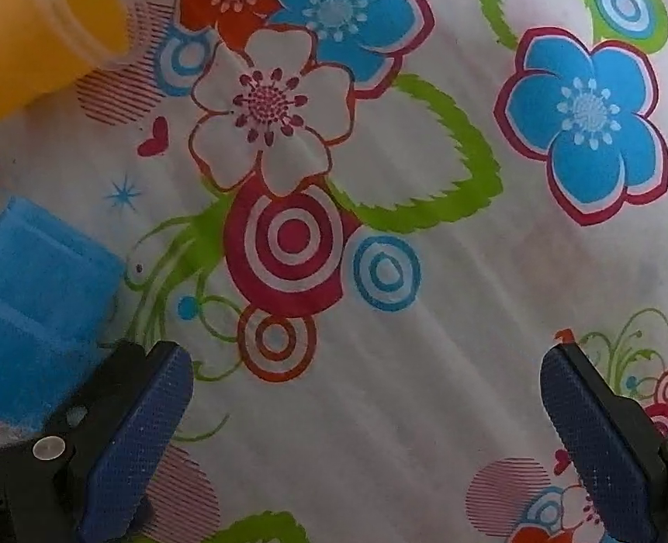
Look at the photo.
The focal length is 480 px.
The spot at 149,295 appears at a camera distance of 18.4 cm.
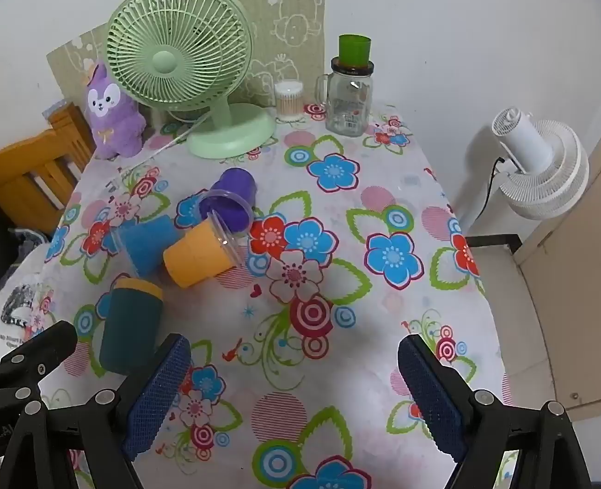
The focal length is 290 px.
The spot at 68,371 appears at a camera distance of 27.2 cm.
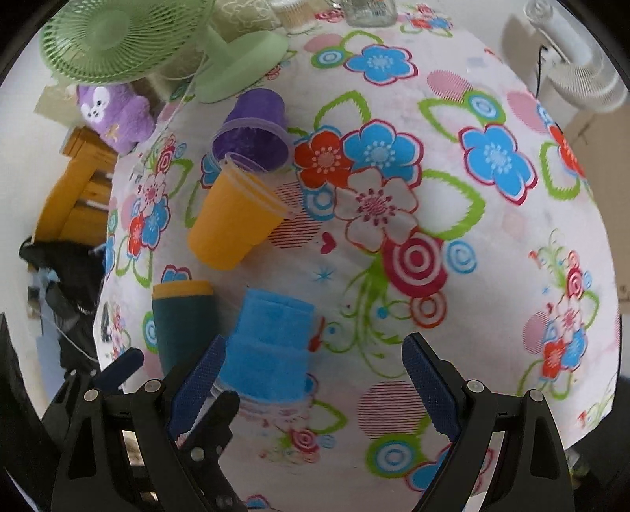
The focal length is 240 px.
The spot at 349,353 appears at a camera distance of 18.7 cm.
